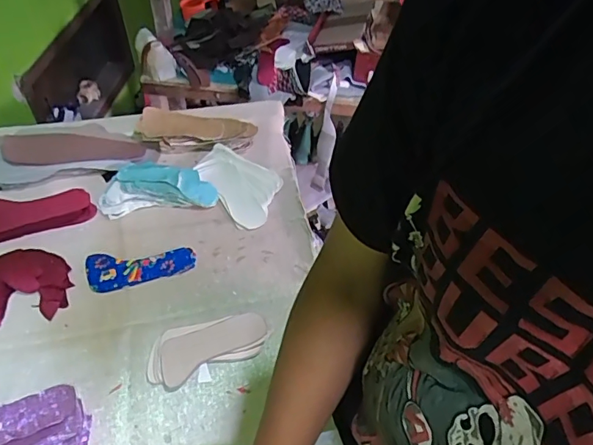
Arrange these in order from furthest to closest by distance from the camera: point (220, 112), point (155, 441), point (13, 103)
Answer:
point (13, 103) → point (220, 112) → point (155, 441)

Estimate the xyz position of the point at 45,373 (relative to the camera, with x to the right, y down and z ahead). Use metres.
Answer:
(-0.362, 0.218, 0.706)

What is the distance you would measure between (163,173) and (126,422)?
0.44 m

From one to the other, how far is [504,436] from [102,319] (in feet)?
2.12

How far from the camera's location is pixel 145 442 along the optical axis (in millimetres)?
655

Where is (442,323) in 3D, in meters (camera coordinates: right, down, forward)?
(0.086, 0.060, 0.288)

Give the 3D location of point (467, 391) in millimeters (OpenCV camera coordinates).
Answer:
(105, 104, 301)

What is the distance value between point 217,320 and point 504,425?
1.789 feet

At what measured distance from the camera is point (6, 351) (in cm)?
72.6

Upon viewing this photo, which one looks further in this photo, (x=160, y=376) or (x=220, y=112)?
(x=220, y=112)

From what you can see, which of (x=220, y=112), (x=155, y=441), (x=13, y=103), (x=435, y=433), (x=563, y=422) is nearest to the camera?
(x=563, y=422)

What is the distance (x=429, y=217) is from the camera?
29.0 cm

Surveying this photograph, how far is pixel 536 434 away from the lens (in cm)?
25.2

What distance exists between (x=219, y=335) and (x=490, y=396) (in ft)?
1.76

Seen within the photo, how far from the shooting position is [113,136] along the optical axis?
3.234 feet

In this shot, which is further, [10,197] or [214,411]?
[10,197]

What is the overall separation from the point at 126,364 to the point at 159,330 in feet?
0.22

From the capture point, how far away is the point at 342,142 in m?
0.43

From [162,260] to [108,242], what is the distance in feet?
0.35

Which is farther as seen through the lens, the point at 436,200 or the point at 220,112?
the point at 220,112

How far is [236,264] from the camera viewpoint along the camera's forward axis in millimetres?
841

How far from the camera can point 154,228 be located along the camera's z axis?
0.89 m

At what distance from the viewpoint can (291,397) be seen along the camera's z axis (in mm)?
455
